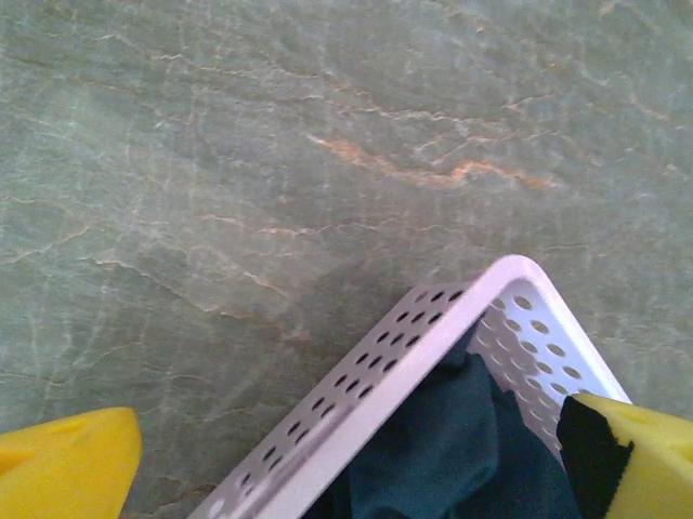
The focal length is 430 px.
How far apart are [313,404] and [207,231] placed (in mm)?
95

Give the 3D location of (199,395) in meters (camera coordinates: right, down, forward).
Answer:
(-0.065, 0.062, 0.195)

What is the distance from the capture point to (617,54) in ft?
1.07

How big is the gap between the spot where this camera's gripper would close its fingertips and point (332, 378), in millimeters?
118

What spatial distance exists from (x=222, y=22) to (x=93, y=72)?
0.07 meters

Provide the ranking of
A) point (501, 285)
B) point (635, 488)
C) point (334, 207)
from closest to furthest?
point (635, 488), point (501, 285), point (334, 207)

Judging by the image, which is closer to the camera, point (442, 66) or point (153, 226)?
point (153, 226)

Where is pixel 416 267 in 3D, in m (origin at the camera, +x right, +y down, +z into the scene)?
(0.043, 0.004, 0.246)

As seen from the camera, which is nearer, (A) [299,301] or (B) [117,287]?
(B) [117,287]

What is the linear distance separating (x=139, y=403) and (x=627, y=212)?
1.161 feet

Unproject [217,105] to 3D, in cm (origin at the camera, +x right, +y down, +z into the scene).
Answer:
(-5.9, -7.4, 20.3)

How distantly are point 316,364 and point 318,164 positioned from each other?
0.10 m

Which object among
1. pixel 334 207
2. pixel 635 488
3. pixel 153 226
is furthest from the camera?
pixel 334 207

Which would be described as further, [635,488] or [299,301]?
[299,301]

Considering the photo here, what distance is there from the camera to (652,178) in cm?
33.9

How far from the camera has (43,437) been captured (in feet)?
0.25

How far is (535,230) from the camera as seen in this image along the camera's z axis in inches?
11.20

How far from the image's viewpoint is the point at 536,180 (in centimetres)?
28.6

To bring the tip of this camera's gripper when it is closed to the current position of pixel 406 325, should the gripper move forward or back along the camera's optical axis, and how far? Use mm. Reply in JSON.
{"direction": "forward", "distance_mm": 100}

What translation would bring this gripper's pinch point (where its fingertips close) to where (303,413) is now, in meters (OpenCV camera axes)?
(-0.019, 0.036, 0.104)

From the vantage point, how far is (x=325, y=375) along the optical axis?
0.22 m

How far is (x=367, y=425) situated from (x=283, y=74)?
0.569 ft

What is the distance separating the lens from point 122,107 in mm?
187

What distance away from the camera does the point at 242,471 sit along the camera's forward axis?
0.627 feet

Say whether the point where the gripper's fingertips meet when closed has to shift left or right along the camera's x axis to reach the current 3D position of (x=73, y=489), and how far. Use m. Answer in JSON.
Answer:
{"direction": "left", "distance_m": 0.048}

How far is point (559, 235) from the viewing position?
0.29 metres

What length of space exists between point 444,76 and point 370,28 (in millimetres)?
53
